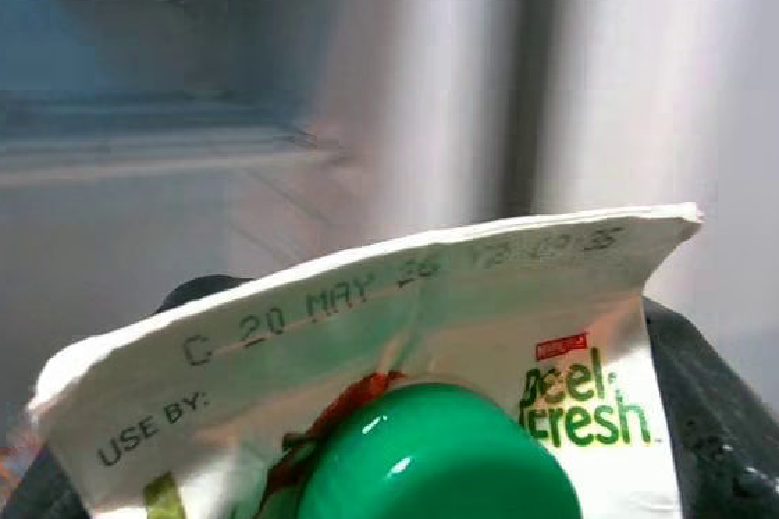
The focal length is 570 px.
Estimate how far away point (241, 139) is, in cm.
35.5
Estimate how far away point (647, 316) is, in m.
0.07
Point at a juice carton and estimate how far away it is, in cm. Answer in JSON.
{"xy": [402, 373], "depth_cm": 6.5}
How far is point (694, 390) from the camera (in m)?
0.06
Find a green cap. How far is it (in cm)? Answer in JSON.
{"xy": [440, 490], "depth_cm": 5.7}
